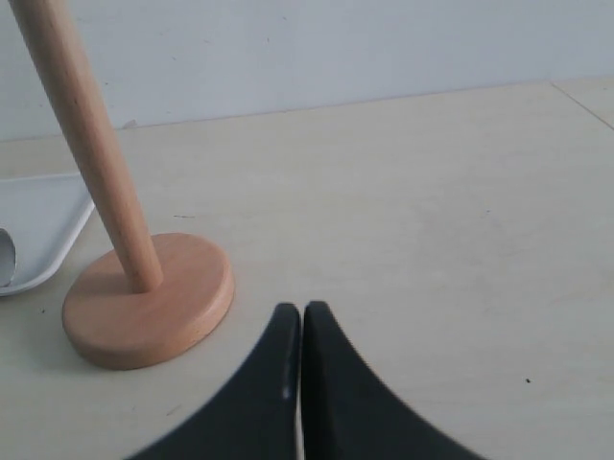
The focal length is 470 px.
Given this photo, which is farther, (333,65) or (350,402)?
(333,65)

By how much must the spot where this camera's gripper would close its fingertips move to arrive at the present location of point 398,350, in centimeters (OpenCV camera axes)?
(6.3, 6.2, 19.9)

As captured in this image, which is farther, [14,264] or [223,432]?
[14,264]

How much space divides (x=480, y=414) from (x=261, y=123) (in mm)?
468

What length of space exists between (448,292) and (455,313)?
2.2cm

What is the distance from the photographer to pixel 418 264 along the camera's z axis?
38.6 cm

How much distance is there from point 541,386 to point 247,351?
188mm

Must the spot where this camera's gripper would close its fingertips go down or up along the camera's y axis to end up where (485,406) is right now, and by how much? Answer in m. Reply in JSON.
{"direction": "down", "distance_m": 0.084}

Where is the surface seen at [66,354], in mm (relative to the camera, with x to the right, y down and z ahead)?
(-173, 104, 346)

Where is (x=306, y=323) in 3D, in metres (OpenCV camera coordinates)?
(0.000, 0.025, 0.104)

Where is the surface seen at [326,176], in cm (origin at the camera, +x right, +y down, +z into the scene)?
(2.3, -3.7, 51.4)

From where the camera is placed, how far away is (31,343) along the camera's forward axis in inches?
14.14

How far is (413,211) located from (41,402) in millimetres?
330

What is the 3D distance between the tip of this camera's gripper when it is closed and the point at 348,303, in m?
0.24

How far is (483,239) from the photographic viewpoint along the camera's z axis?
40.5 cm

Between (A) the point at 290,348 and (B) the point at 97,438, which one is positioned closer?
(A) the point at 290,348

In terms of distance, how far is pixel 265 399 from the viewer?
2.93 inches

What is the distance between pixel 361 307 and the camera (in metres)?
0.35

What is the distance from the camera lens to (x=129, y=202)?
12.28 inches

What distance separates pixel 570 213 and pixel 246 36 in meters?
0.43

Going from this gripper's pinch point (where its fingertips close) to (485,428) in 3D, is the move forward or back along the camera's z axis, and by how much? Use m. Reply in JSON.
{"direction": "forward", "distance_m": 0.150}

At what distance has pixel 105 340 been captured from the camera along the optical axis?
0.33 meters

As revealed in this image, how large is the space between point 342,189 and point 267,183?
0.09 metres

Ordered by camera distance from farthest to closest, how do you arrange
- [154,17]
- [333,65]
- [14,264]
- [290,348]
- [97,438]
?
1. [333,65]
2. [154,17]
3. [14,264]
4. [97,438]
5. [290,348]

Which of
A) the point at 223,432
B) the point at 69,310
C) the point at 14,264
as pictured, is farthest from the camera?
the point at 14,264

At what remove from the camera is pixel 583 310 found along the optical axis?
33.2 centimetres

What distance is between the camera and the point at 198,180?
21.04 inches
